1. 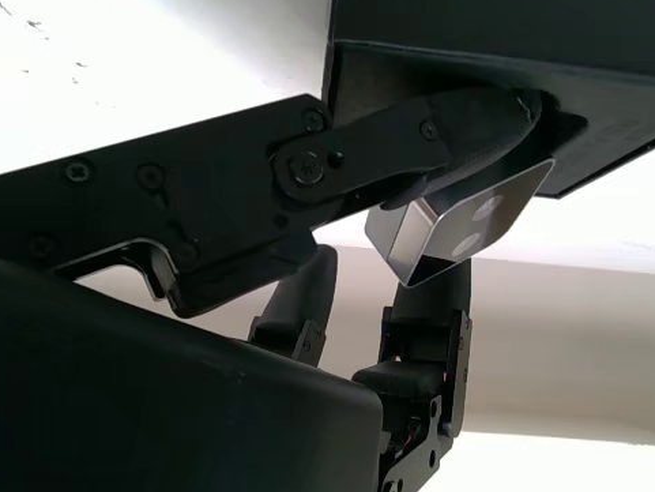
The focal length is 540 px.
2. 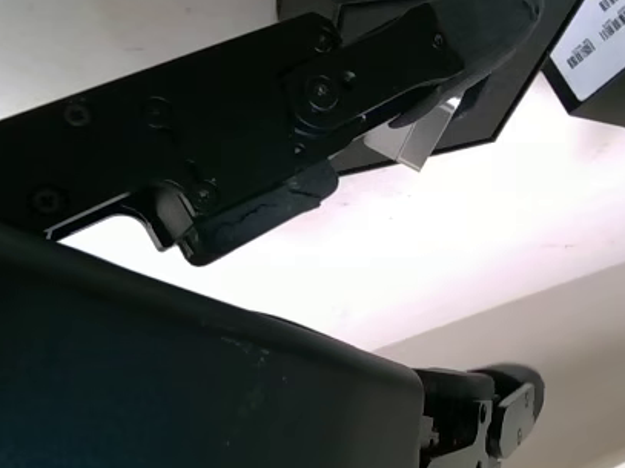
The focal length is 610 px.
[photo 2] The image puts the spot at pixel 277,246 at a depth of 37.2 centimetres.
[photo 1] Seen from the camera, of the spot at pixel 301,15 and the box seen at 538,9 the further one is the spot at pixel 301,15.
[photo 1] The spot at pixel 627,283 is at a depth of 107.3 centimetres.
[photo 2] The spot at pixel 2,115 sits 20.2 centimetres from the camera.
